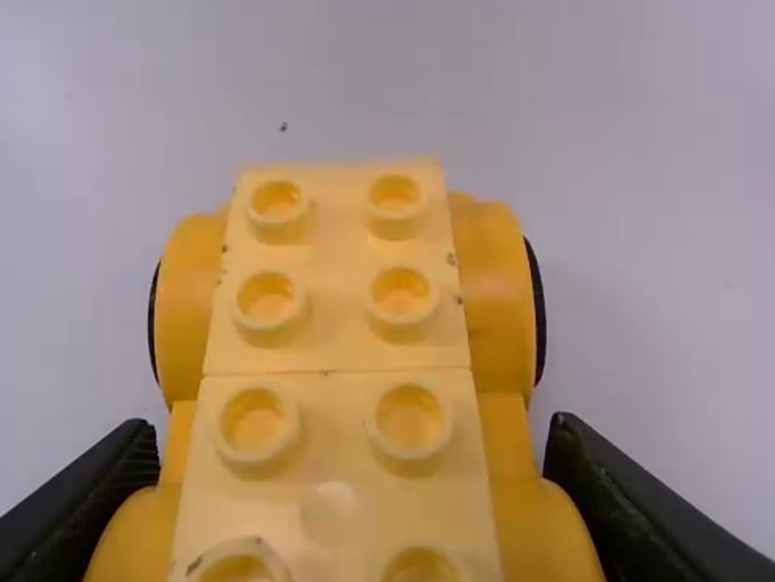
The block @ <336, 485> has a depth from the camera of 6.3 cm.
